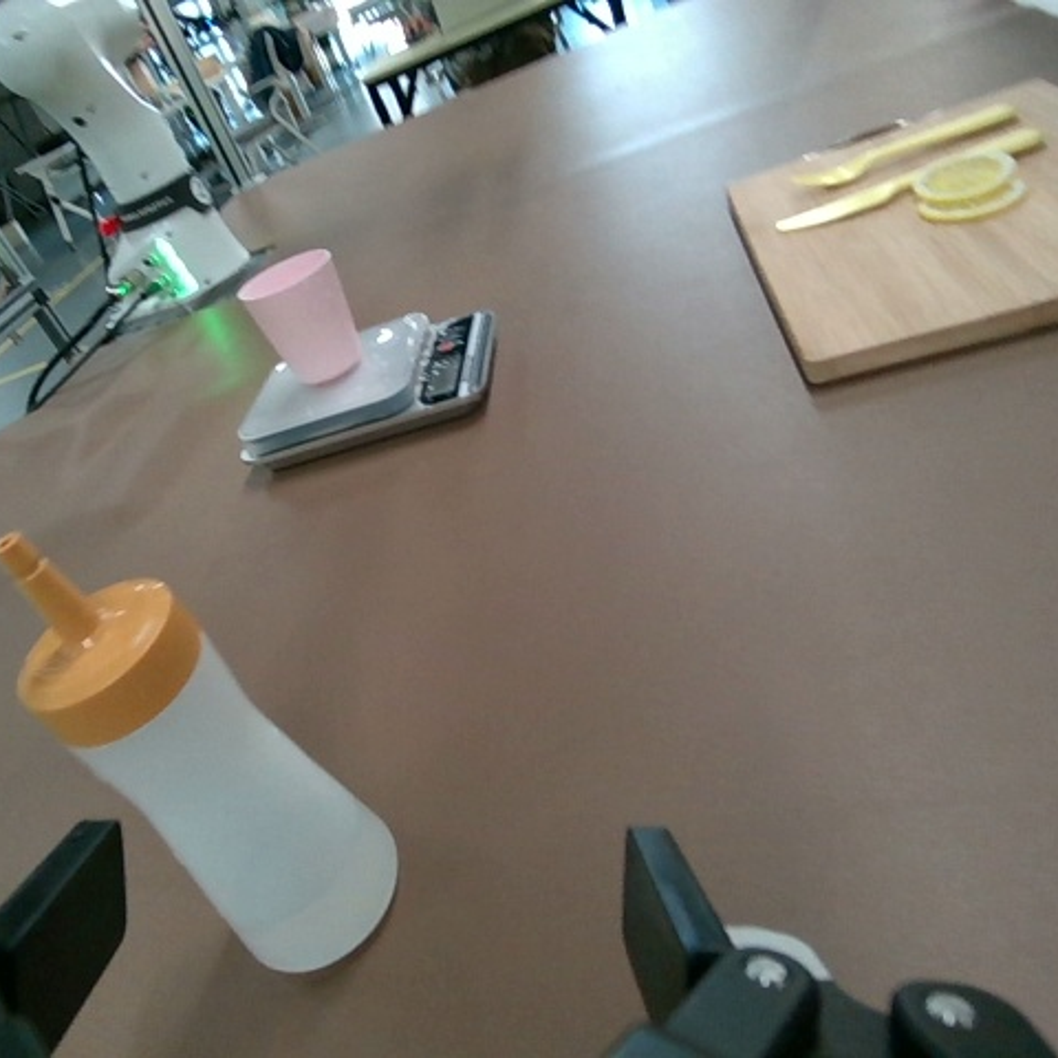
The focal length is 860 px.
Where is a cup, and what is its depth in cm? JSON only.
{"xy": [296, 303], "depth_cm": 61.8}
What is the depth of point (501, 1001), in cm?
28.4
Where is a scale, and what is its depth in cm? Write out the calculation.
Location: (419, 375)
Endpoints: (243, 422), (492, 347)
Size in pixels = √((492 - 243)² + (422 - 347)²) = 260 px
Actual size ≈ 20.1 cm
Distance from the camera = focal length · actual size / size in pixels = 860 · 20.1 / 260 = 66.5 cm
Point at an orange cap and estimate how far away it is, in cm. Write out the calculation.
Location: (115, 655)
Endpoints: (52, 729), (99, 591)
Size in pixels = √((99 - 52)² + (729 - 591)²) = 146 px
Actual size ≈ 4.1 cm
Distance from the camera = focal length · actual size / size in pixels = 860 · 4.1 / 146 = 24.2 cm
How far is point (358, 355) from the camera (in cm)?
66.9
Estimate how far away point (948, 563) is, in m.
0.355
